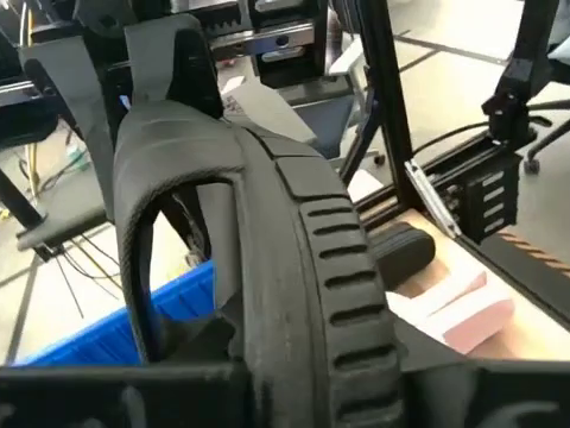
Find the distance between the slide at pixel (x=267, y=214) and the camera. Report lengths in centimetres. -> 7.4
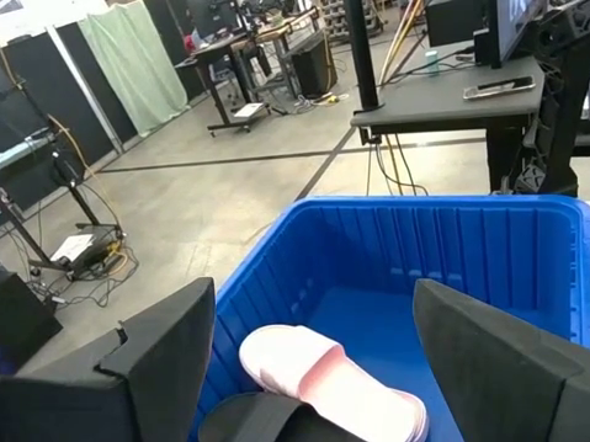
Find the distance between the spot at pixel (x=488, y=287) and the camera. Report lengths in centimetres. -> 62.2
